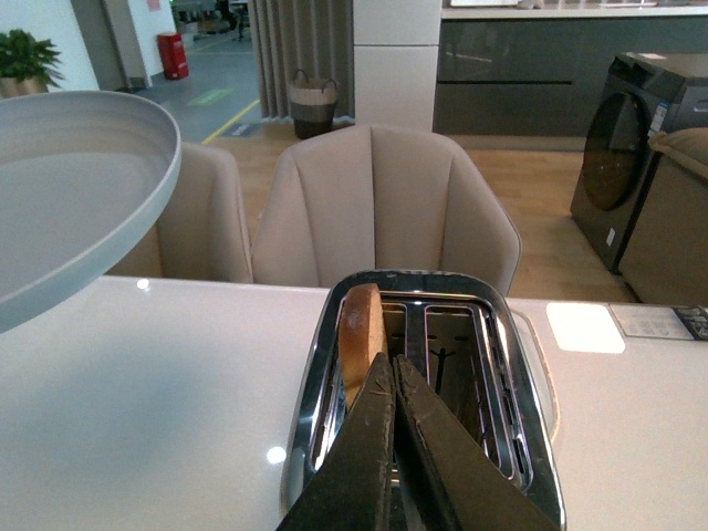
With respect to the gripper tips, the lateral displacement of the toaster at 426,283 is 5.4 cm to the right.
The approach-axis offset between the TCP and the toaster at 426,283 is 24.7 cm.
